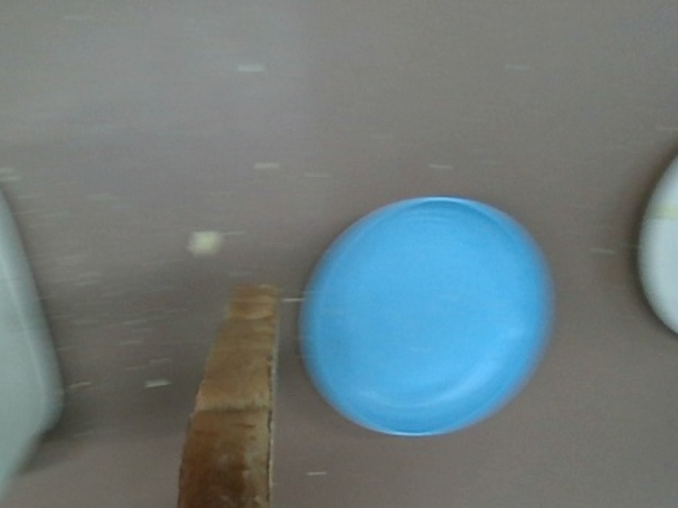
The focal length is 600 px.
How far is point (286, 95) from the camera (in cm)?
44.5
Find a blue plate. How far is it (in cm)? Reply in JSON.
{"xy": [425, 319], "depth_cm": 50.2}
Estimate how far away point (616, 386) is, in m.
0.547
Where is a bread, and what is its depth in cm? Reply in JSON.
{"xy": [224, 476], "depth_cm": 12.0}
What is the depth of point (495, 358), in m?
0.516
